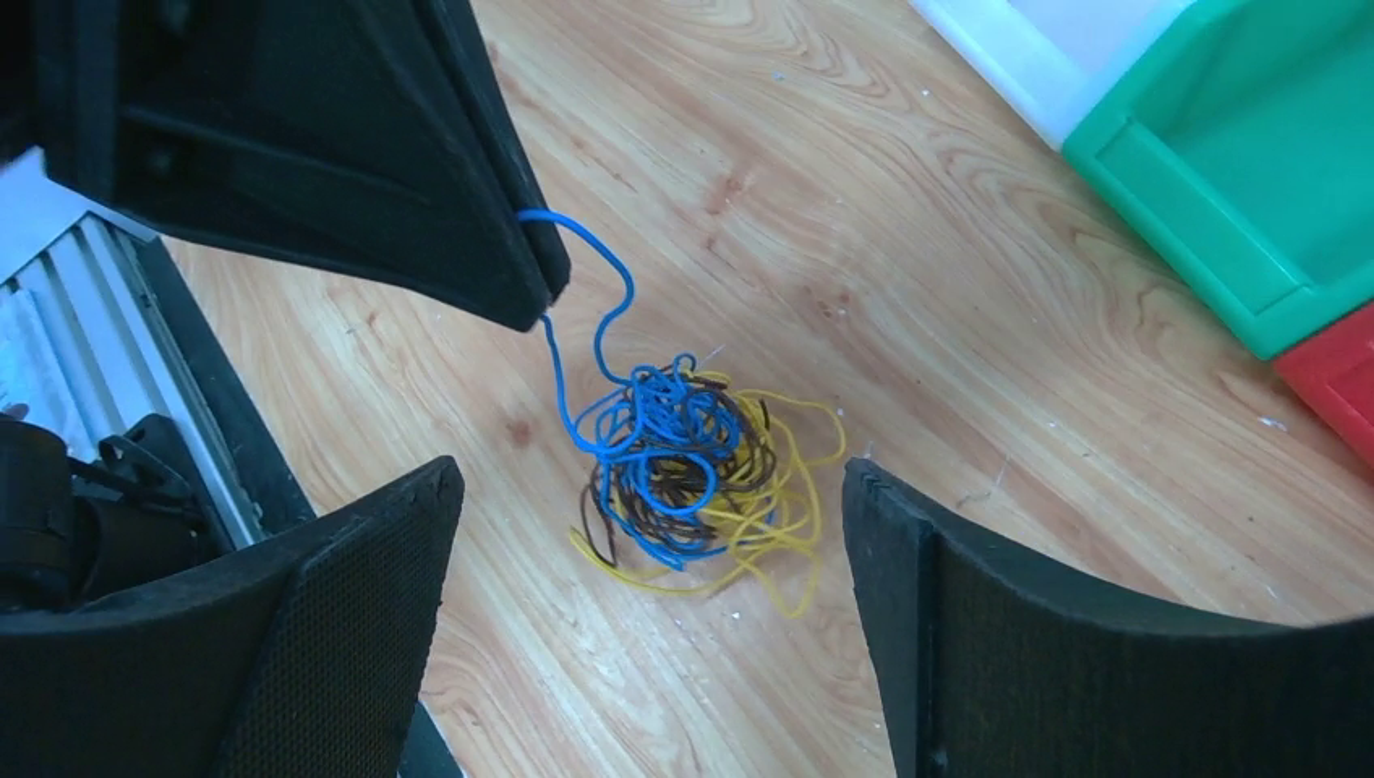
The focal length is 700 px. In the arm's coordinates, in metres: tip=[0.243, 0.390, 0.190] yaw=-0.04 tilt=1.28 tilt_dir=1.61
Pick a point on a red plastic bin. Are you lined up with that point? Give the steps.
Red plastic bin: at (1324, 365)
Where the gripper would land if it went straight down: (765, 580)
Gap right in the image ≈ 0.210 m
Gap up in the image ≈ 0.063 m
Image right, in the arm's axes = (cos(yaw), sin(yaw)) = (cos(-0.04), sin(-0.04)) = (0.999, -0.040)
Image up, in the arm's axes = (-sin(yaw), cos(yaw)) = (0.040, 0.999)
Move = gap right * image right + gap up * image up = 0.210 * (0.999, -0.040) + 0.063 * (0.040, 0.999) = (0.212, 0.055) m
New position = tip + move = (0.243, 0.390) + (0.212, 0.055) = (0.455, 0.445) m
Distance to move = sqrt(0.212^2 + 0.055^2) = 0.219 m
Lined up (within 0.02 m)? 0.219 >= 0.02, so no
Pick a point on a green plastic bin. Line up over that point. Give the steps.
Green plastic bin: at (1219, 146)
Where the gripper would land if it went straight down: (765, 580)
Gap right in the image ≈ 0.221 m
Gap up in the image ≈ 0.186 m
Image right, in the arm's axes = (cos(yaw), sin(yaw)) = (cos(-0.04), sin(-0.04)) = (0.999, -0.040)
Image up, in the arm's axes = (-sin(yaw), cos(yaw)) = (0.040, 0.999)
Move = gap right * image right + gap up * image up = 0.221 * (0.999, -0.040) + 0.186 * (0.040, 0.999) = (0.228, 0.177) m
New position = tip + move = (0.243, 0.390) + (0.228, 0.177) = (0.471, 0.567) m
Distance to move = sqrt(0.228^2 + 0.177^2) = 0.289 m
Lined up already (within 0.02 m)? 0.289 >= 0.02, so no
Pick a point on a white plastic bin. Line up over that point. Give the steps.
White plastic bin: at (1052, 49)
Where the gripper would land if it went straight down: (765, 580)
Gap right in the image ≈ 0.145 m
Gap up in the image ≈ 0.216 m
Image right, in the arm's axes = (cos(yaw), sin(yaw)) = (cos(-0.04), sin(-0.04)) = (0.999, -0.040)
Image up, in the arm's axes = (-sin(yaw), cos(yaw)) = (0.040, 0.999)
Move = gap right * image right + gap up * image up = 0.145 * (0.999, -0.040) + 0.216 * (0.040, 0.999) = (0.153, 0.210) m
New position = tip + move = (0.243, 0.390) + (0.153, 0.210) = (0.396, 0.600) m
Distance to move = sqrt(0.153^2 + 0.210^2) = 0.260 m
Lined up already (within 0.02 m)? 0.260 >= 0.02, so no
